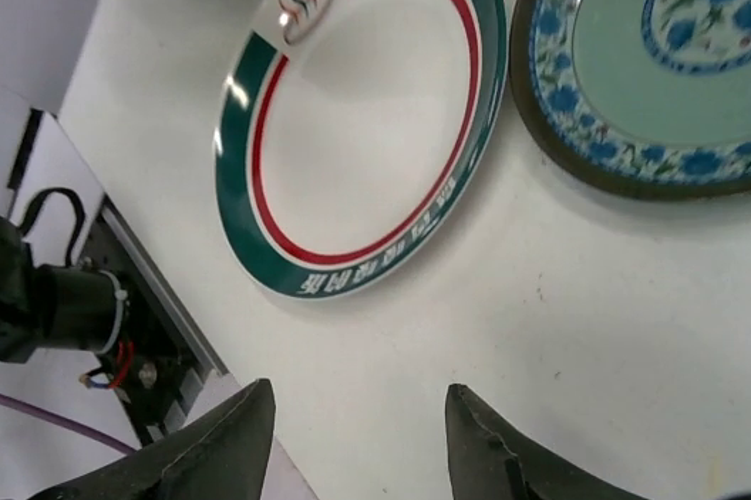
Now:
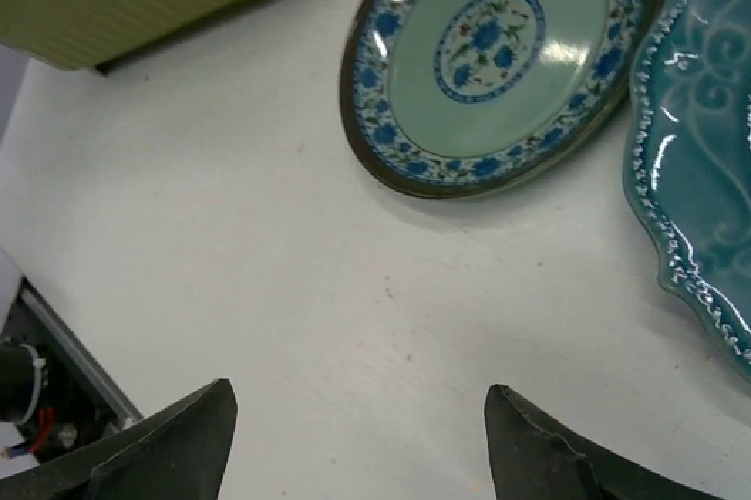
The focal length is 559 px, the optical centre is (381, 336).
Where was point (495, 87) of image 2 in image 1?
[729, 56]
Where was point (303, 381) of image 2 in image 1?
[420, 374]
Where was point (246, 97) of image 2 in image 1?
[378, 24]
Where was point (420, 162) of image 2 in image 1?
[606, 143]
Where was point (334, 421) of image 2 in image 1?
hidden
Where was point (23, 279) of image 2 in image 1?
[105, 196]
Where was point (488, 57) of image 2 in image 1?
[725, 13]
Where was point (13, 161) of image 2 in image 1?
[97, 62]
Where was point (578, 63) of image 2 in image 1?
out of view
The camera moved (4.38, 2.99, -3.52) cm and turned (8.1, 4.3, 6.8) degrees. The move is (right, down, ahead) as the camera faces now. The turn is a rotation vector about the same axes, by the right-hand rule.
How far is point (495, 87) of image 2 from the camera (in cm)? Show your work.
Same point in image 1: (729, 56)
Lens distortion: small
With the camera's turn undone = (729, 56) rotated by (-8.1, -4.3, -6.8) degrees = (628, 125)
Shift in x = 628 − 495 = 133 px
Pixels from centre = 628 − 381 = 247 px
Depth = (focal length × move right − pixels from centre × move ahead) ÷ shift = (559 × 4.38 − 247 × (-3.52)) ÷ 133 = (2448.42 − (-869.44)) ÷ 133 = 3317.86 ÷ 133 = 24.9 cm
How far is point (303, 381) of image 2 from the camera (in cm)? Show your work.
Same point in image 1: (420, 374)
Lens distortion: small
With the camera's turn undone = (420, 374) rotated by (-8.1, -4.3, -6.8) degrees = (387, 452)
Shift in x = 387 − 303 = 84 px
Pixels from centre = 387 − 381 = 6 px
Depth = (focal length × move right − pixels from centre × move ahead) ÷ shift = (559 × 4.38 − 6 × (-3.52)) ÷ 84 = (2448.42 − (-21.12)) ÷ 84 = 2469.54 ÷ 84 = 29.4 cm
